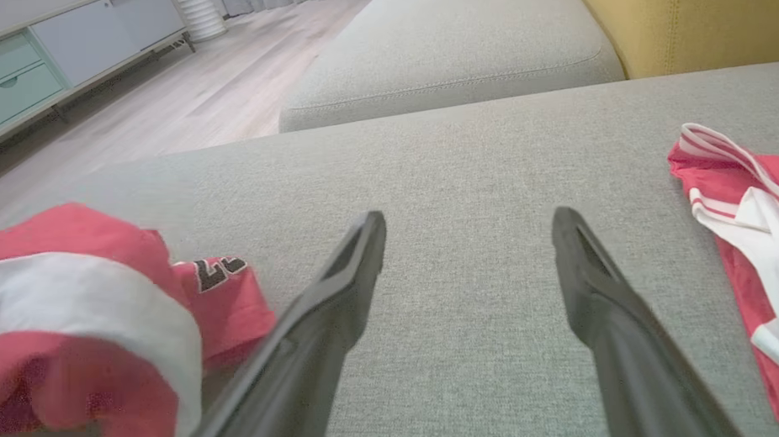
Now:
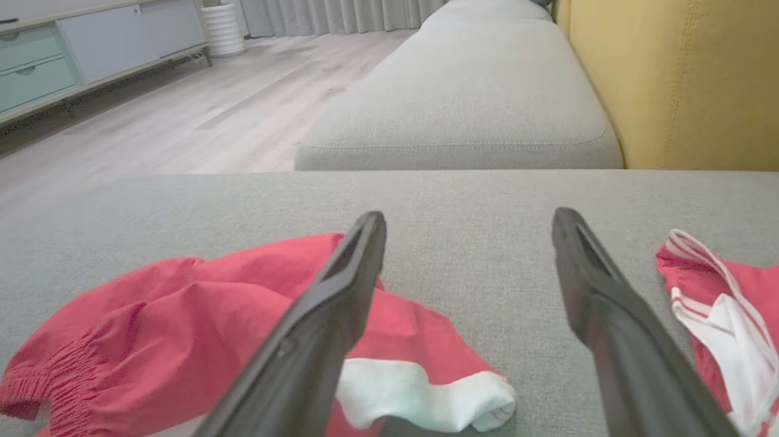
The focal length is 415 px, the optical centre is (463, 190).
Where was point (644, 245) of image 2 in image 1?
[654, 152]
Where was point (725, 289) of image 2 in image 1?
[753, 182]
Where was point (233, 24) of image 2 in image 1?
[209, 5]
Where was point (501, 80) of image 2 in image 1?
[485, 10]
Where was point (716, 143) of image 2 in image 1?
[726, 38]
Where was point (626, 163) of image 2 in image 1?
[628, 74]
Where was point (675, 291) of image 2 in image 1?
[694, 192]
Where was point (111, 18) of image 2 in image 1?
[83, 16]
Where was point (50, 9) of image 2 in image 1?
[19, 16]
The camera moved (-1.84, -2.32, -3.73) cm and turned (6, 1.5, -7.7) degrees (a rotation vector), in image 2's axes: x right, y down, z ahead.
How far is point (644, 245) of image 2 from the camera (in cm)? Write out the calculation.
Same point in image 1: (654, 152)
Lens distortion: small
Corrected for the turn = (654, 152) rotated by (-6, -1.5, 7.7) degrees = (641, 220)
Shift in y = 220 − 245 = -25 px
Pixels from centre = 220 − 190 = 30 px
Depth = (focal length × move down − pixels from centre × move ahead) ÷ shift = (415 × (-2.32) − 30 × (-3.73)) ÷ (-25) = (-962.8 − (-111.9)) ÷ (-25) = -850.9 ÷ (-25) = 34.0 cm
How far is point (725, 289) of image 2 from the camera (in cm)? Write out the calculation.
Same point in image 1: (753, 182)
Lens distortion: small
Corrected for the turn = (753, 182) rotated by (-6, -1.5, 7.7) degrees = (735, 263)
Shift in y = 263 − 289 = -26 px
Pixels from centre = 263 − 190 = 73 px
Depth = (focal length × move down − pixels from centre × move ahead) ÷ shift = (415 × (-2.32) − 73 × (-3.73)) ÷ (-26) = (-962.8 − (-272.29)) ÷ (-26) = -690.51 ÷ (-26) = 26.6 cm
